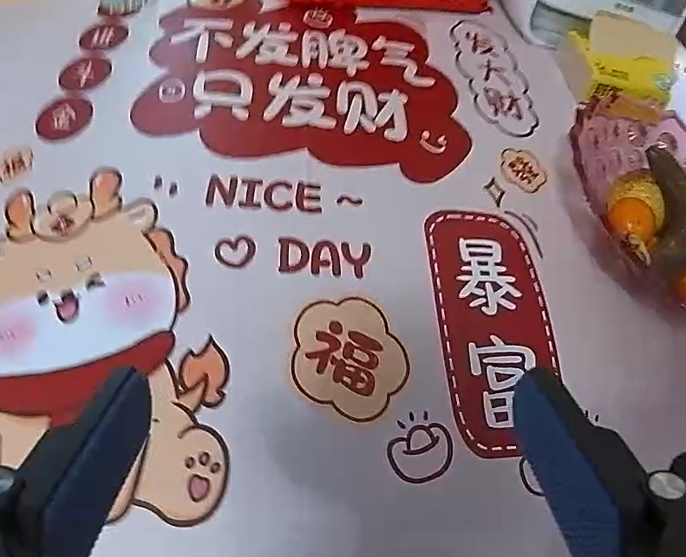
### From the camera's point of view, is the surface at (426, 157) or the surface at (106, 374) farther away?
Of the surface at (106, 374) and the surface at (426, 157), the one farther from the camera is the surface at (426, 157).

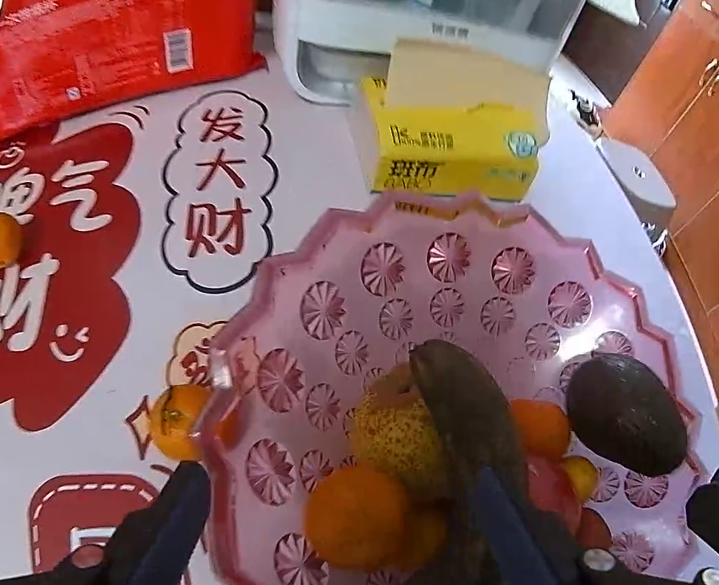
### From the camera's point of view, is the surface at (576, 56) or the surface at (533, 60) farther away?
Of the surface at (533, 60) and the surface at (576, 56), the one farther from the camera is the surface at (576, 56).

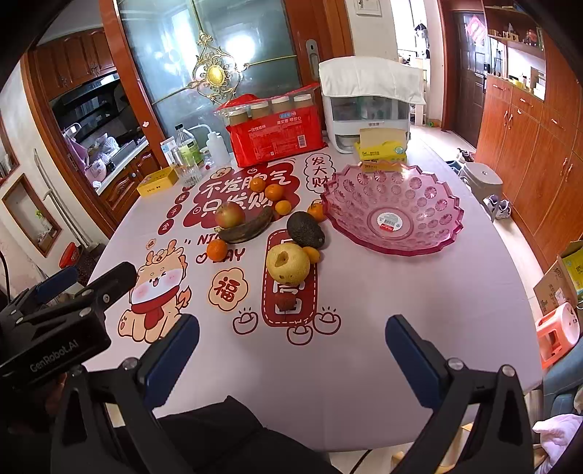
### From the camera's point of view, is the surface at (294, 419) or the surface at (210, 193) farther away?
Of the surface at (210, 193) and the surface at (294, 419), the one farther from the camera is the surface at (210, 193).

